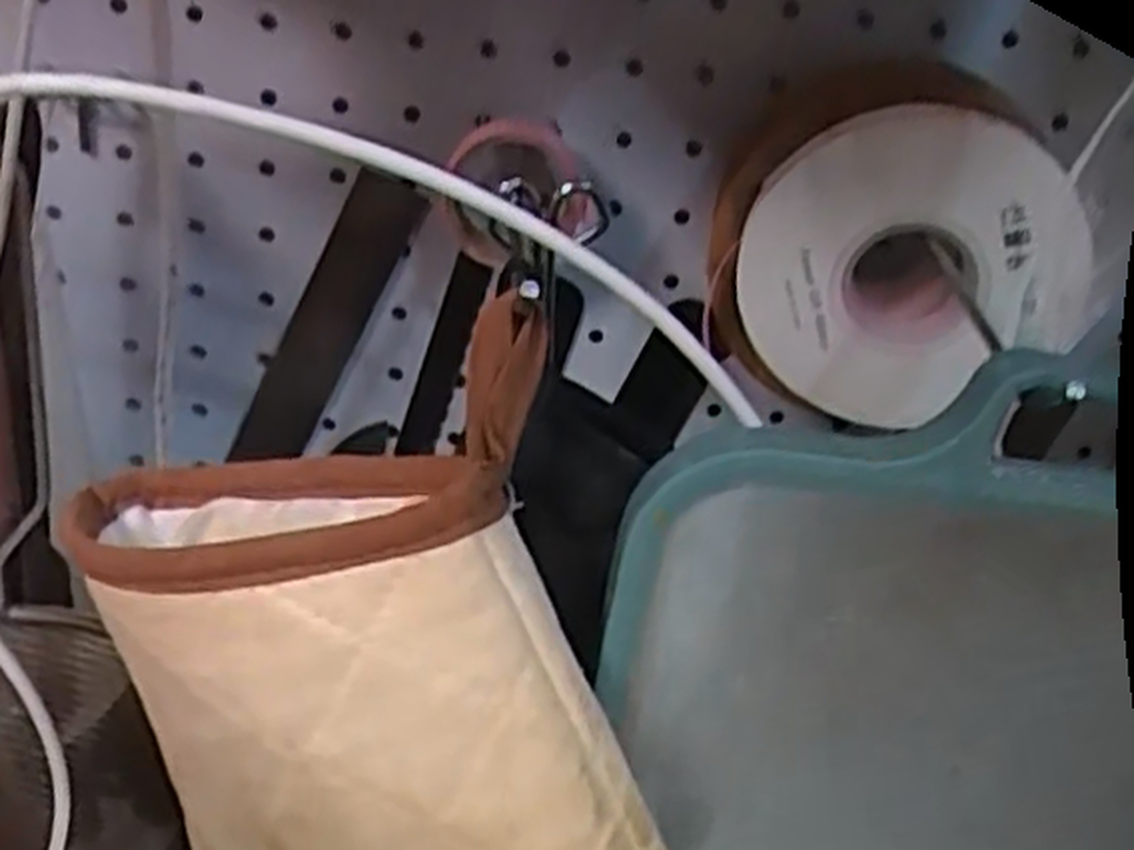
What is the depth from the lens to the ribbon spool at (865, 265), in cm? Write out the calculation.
Edge pixels: (708, 243), (1092, 243)
Actual size parallel to the image plane ~ 12.1 cm
Size in the image = 1092 - 708 = 384 px
Focal length ~ 1210 px
Distance from the camera = focal length * actual size / size in the image = 1210 * 12.1 / 384 = 38.1 cm
